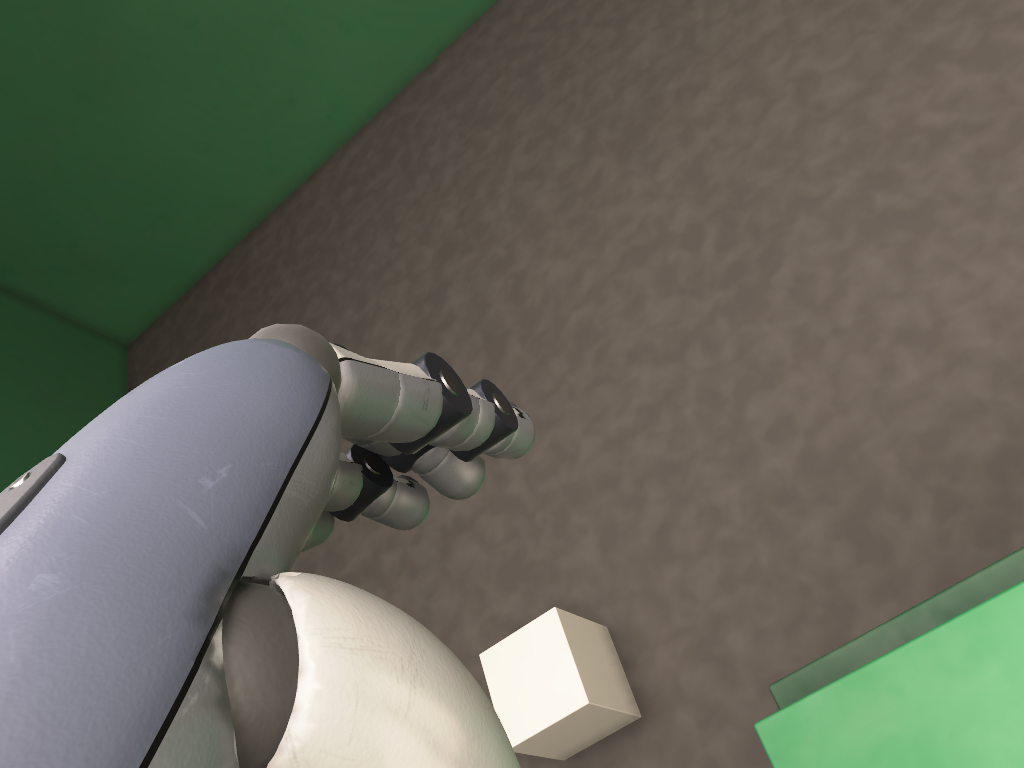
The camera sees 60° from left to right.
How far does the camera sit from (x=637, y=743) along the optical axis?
1.225 m

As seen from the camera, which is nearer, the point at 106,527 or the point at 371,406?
the point at 106,527

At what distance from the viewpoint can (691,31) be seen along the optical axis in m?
1.726

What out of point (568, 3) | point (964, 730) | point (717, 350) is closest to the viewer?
point (964, 730)

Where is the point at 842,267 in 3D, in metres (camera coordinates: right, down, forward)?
(0.490, -0.173, 1.327)

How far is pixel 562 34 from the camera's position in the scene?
197.1 centimetres

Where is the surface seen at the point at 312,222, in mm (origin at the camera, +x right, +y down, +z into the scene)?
(-511, -414, 2292)

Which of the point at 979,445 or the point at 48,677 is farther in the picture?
the point at 979,445

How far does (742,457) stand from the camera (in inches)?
51.23

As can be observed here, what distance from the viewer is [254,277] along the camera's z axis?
235.9 cm

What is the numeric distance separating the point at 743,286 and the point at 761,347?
11.9 centimetres

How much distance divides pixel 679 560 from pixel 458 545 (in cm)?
42.9

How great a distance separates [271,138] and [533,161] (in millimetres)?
802

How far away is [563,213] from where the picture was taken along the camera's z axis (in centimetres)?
173.9

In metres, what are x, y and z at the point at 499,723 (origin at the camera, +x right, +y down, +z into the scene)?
(-0.002, 0.043, 0.112)

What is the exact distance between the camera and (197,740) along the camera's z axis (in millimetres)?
81

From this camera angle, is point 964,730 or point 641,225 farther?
point 641,225

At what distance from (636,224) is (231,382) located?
5.059 feet

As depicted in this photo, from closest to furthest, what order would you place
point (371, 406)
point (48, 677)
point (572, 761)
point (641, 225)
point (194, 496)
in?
point (48, 677) < point (194, 496) < point (371, 406) < point (572, 761) < point (641, 225)

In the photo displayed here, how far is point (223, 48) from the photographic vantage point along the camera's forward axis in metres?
2.082

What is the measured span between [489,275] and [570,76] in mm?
476

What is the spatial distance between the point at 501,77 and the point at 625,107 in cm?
41.4

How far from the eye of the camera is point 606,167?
171.7 cm
